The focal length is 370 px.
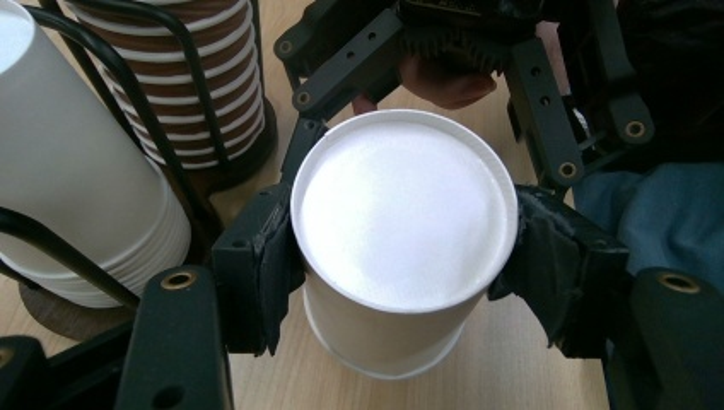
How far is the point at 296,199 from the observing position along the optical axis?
88 millimetres

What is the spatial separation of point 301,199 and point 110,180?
0.107 metres

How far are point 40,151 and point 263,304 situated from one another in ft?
0.345

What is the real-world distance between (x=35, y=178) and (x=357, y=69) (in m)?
0.117

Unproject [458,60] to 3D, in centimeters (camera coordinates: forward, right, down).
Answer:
(16.1, 4.2, -6.3)

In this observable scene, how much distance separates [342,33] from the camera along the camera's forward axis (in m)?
0.147

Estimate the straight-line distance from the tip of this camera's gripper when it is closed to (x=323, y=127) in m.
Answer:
0.052

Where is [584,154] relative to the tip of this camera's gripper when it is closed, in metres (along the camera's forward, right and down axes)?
(0.006, 0.063, -0.024)

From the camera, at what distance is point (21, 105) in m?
0.111

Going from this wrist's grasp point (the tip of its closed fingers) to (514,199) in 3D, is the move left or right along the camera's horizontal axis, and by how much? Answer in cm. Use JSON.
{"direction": "right", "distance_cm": 2.8}

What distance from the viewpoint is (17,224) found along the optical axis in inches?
4.28

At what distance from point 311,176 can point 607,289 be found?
6.8 cm

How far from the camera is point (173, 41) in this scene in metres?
0.172

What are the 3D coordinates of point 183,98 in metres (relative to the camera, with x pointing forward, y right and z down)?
(0.199, -0.096, -0.058)

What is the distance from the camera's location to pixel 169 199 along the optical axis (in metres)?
0.191

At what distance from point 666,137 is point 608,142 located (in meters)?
0.235

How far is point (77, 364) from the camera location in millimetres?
61

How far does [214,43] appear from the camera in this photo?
0.186 metres

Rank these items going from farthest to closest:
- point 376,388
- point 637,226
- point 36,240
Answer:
point 637,226 > point 376,388 > point 36,240

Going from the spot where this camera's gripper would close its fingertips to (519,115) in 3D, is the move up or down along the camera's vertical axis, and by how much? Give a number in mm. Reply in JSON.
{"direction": "up", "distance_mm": 39}

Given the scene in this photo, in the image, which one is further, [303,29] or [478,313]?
[478,313]

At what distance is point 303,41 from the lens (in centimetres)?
14.2

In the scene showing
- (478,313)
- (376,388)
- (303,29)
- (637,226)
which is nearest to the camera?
(303,29)

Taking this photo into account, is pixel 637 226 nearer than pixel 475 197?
No

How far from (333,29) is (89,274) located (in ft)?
0.440

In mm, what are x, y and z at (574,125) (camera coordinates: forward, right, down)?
(126, 72, -27)
